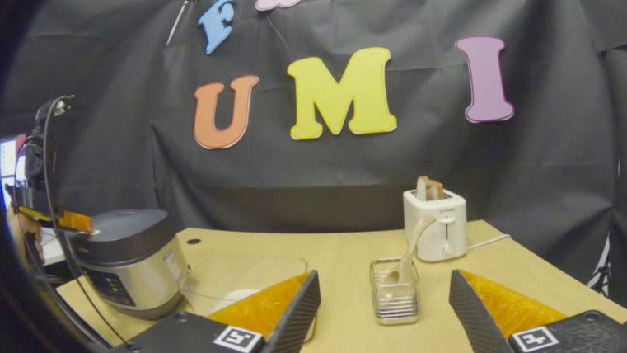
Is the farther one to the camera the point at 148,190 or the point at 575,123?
the point at 148,190

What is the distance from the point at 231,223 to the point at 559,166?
1.163 metres

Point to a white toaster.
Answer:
(434, 224)

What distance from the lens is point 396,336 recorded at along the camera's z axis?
0.323 m

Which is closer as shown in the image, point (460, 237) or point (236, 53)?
point (460, 237)

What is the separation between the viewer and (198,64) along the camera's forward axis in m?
1.035

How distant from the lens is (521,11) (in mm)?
528

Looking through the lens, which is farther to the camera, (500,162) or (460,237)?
(500,162)

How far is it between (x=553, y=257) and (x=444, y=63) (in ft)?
2.634

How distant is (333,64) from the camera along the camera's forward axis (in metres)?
0.822

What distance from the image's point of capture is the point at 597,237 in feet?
1.633

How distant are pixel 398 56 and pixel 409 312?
78.3 centimetres

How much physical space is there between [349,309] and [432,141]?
1.880ft

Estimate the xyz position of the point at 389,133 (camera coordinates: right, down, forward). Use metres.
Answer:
(0.223, -0.149, 0.781)

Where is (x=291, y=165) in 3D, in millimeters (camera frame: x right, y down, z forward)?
(-75, -43, 902)

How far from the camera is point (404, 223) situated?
31.46 inches

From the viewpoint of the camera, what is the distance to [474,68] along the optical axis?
2.125ft

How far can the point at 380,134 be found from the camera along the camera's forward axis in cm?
79.2
